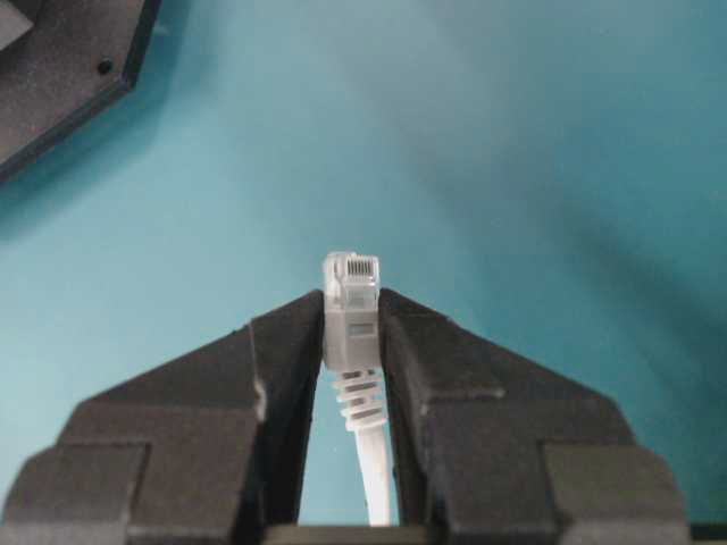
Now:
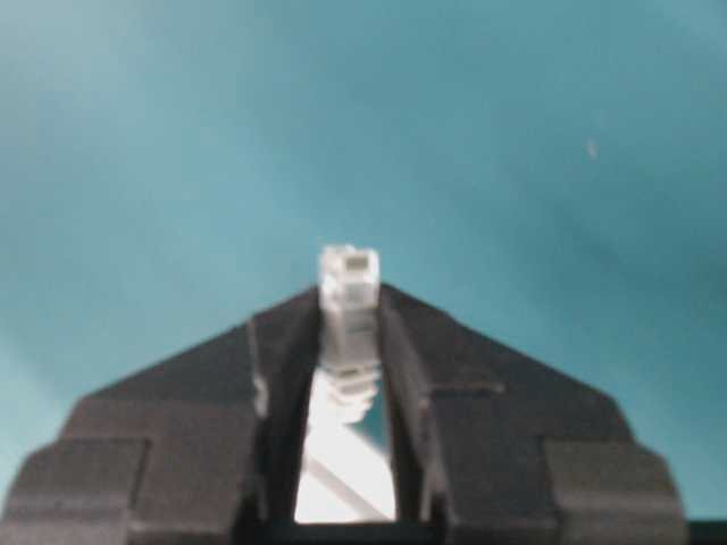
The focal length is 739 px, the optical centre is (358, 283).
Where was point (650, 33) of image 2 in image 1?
out of view
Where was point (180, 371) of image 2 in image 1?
on the gripper
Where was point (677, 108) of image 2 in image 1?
out of view
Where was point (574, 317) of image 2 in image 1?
out of view
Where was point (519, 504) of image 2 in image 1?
on the gripper
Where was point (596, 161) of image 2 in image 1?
out of view
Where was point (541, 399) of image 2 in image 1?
on the gripper
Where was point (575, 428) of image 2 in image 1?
on the gripper
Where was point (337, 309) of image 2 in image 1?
moved
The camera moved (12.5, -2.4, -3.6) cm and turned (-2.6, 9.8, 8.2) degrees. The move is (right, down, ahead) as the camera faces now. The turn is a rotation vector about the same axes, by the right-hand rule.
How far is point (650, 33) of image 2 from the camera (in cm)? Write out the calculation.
Match in image 1: out of view, so can't triangulate
Depth by eye ≈ 24.8 cm
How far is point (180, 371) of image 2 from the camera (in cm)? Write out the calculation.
Match in image 1: it moves with the camera, so can't triangulate
Depth by eye ≈ 9.3 cm
